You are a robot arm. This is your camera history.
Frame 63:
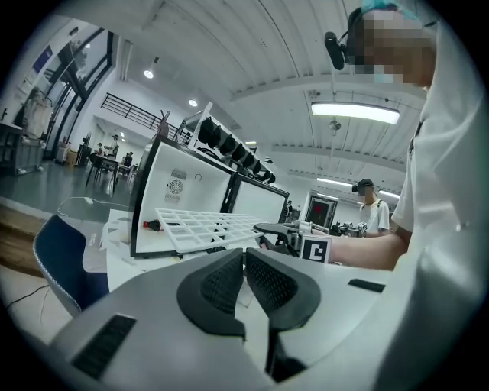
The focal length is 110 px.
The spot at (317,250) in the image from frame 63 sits 17.0 centimetres from the camera.
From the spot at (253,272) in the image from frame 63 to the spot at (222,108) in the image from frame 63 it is 274.2 centimetres.
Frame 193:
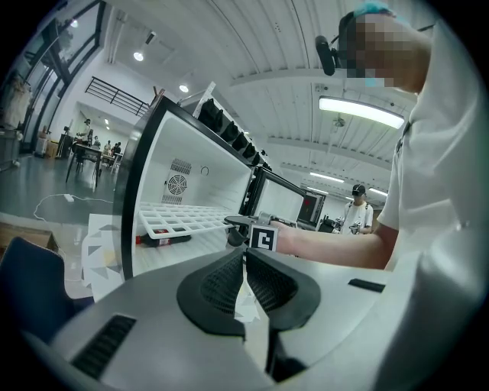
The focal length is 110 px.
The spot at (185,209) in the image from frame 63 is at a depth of 66.2 centimetres.
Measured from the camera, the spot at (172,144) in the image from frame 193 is 30.3 centimetres away.
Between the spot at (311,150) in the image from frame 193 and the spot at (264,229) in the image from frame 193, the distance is 344.7 centimetres.
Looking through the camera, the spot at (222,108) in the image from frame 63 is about 204.1 centimetres away.
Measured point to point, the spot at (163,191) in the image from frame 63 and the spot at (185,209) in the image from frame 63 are 18.1 centimetres apart.
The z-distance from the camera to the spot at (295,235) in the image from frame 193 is 20.5 centimetres.
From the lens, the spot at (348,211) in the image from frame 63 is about 385.1 centimetres away.
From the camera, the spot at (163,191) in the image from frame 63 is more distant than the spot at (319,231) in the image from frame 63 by 30.7 centimetres.
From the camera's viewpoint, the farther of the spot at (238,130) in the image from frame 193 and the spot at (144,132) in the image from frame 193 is the spot at (238,130) in the image from frame 193.
